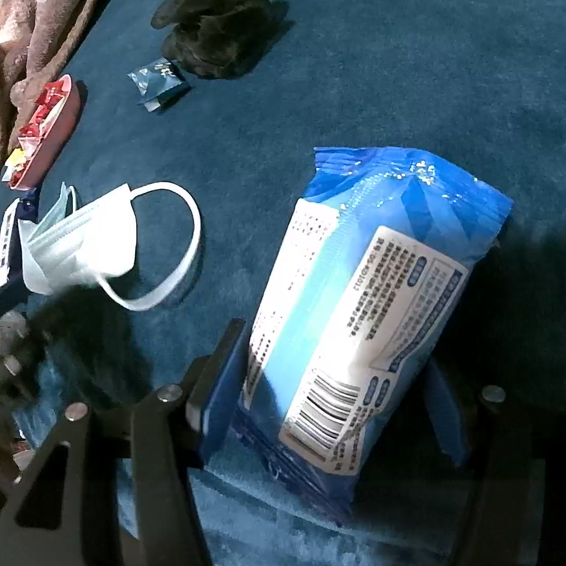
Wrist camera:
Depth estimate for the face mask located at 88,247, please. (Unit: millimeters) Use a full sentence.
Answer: The camera sees the face mask located at 88,247 at a depth of 170 mm.
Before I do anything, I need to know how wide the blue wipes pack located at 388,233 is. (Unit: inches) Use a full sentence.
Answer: For the blue wipes pack located at 388,233, the width is 2.1 in.
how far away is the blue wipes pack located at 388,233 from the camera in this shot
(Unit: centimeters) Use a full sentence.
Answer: The depth of the blue wipes pack located at 388,233 is 8.3 cm.
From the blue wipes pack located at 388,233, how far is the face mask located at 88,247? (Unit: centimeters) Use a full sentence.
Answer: In the real scene, the blue wipes pack located at 388,233 and the face mask located at 88,247 are separated by 18.7 cm, point to point.
